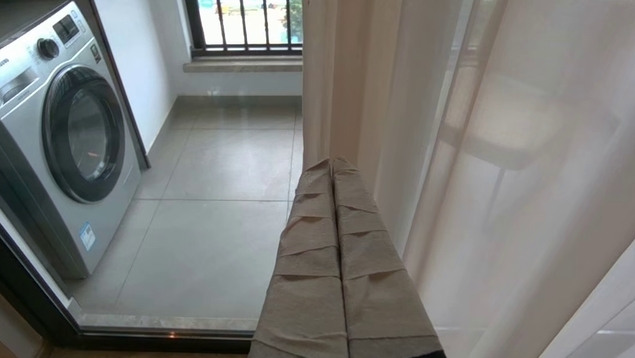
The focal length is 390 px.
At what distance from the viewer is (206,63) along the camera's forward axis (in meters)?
1.991

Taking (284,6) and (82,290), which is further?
(284,6)

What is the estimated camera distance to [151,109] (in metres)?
1.789

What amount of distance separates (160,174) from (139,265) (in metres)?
0.468

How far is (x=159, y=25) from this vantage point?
185.9cm

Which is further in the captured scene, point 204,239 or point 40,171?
point 204,239

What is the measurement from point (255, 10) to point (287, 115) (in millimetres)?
534

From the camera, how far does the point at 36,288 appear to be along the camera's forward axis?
984mm

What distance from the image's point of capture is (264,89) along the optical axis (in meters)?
2.061

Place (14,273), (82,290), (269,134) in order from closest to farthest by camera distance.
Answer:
(14,273)
(82,290)
(269,134)

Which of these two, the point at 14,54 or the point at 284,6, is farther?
the point at 284,6

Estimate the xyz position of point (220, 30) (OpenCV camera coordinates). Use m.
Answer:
(-0.489, -0.751, 1.996)

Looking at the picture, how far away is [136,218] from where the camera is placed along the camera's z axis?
5.079ft

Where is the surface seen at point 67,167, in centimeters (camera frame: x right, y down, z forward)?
(-75.9, -3.4, 115.5)

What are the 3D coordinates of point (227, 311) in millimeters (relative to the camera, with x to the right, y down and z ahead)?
(-299, 445, 1277)

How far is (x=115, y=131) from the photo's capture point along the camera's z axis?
1.422 metres

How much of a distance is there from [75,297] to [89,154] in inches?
19.69

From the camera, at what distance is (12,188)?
105.2 cm

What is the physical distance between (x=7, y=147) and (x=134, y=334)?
2.065ft

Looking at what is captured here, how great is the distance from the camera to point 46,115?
1076 millimetres

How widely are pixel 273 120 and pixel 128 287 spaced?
40.62 inches

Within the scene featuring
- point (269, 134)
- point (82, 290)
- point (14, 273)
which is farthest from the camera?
point (269, 134)

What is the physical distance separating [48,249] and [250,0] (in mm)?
1396
